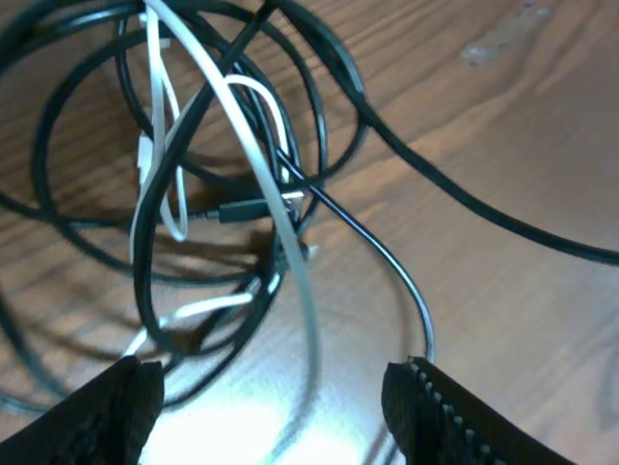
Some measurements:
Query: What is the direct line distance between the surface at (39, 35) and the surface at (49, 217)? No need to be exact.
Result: Approximately 8 centimetres.
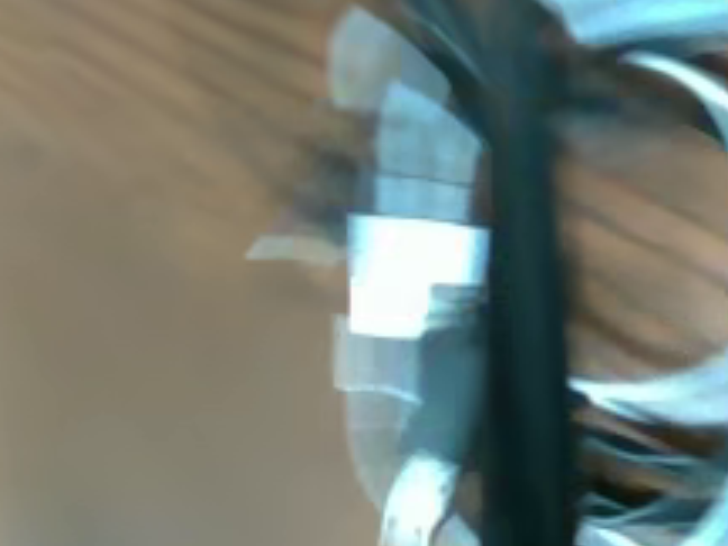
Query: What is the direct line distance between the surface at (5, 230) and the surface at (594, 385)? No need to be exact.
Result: Approximately 26 centimetres.
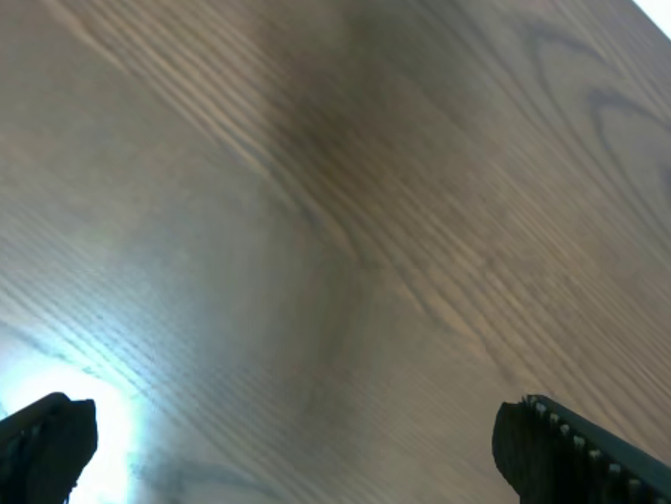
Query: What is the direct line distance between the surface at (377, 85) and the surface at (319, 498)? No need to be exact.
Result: Approximately 33 centimetres.
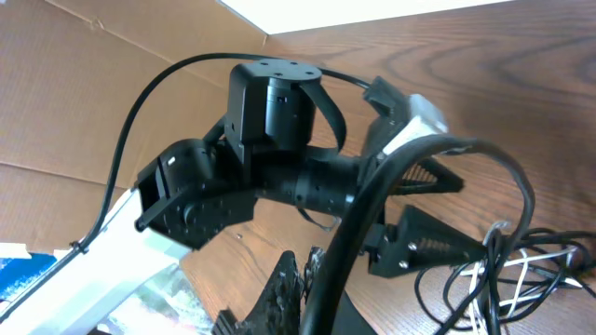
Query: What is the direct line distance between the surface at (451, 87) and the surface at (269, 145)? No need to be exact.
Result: Approximately 36 centimetres.
